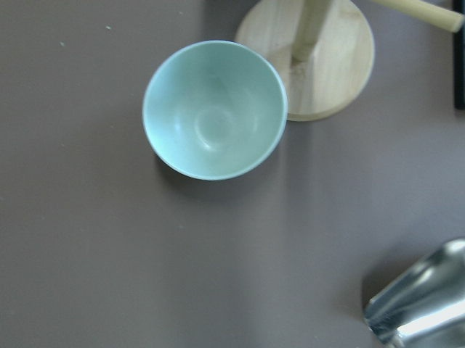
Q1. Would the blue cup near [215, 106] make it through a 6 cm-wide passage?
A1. No

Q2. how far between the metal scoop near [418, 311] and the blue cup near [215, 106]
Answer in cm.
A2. 29.1 cm

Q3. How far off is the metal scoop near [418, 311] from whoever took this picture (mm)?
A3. 326 mm

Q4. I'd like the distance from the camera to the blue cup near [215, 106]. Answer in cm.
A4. 36.5 cm

